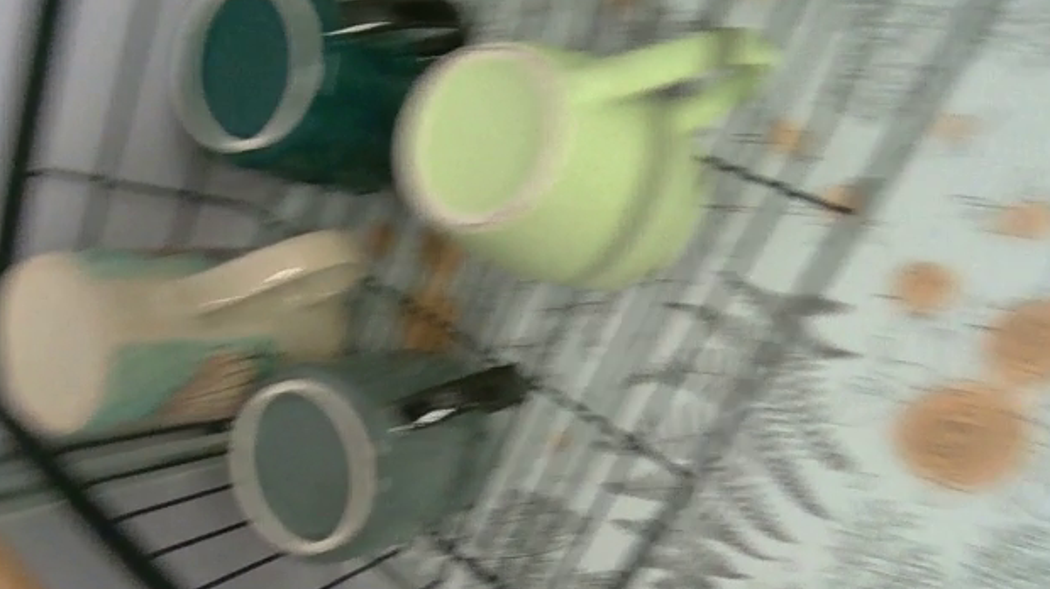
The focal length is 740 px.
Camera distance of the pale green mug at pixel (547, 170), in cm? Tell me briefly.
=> From the viewpoint of this photo, the pale green mug at pixel (547, 170) is 21.6cm away.
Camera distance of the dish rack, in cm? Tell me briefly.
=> From the viewpoint of this photo, the dish rack is 36.0cm away.
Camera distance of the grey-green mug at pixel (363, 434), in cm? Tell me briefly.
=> From the viewpoint of this photo, the grey-green mug at pixel (363, 434) is 28.0cm away.
